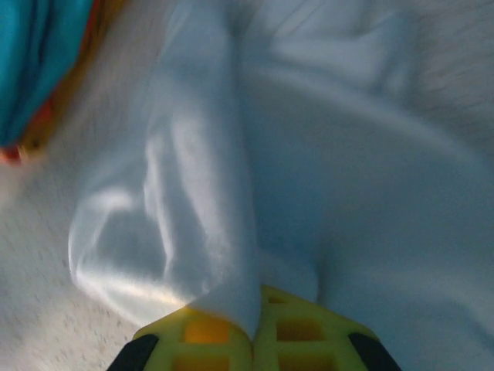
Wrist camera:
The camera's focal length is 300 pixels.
(1) How far must you still advance to be level with the white t-shirt at (x=309, y=192)?
(a) 10.3 centimetres
(b) 21.4 centimetres
Solution: (a)
(2) How far should you strafe to line up with the white t-shirt at (x=309, y=192)?
(a) right 3.7 centimetres
(b) left 3.7 centimetres
Solution: (a)
